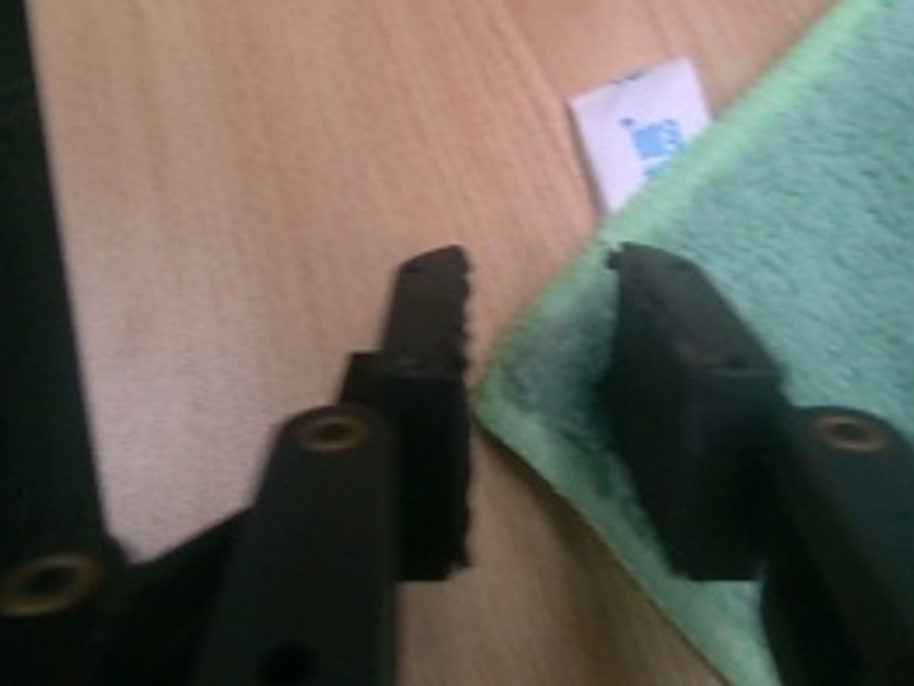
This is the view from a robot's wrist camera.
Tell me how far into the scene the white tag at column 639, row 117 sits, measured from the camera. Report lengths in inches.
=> about 5.1 inches
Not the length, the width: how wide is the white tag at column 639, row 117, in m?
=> about 0.022 metres
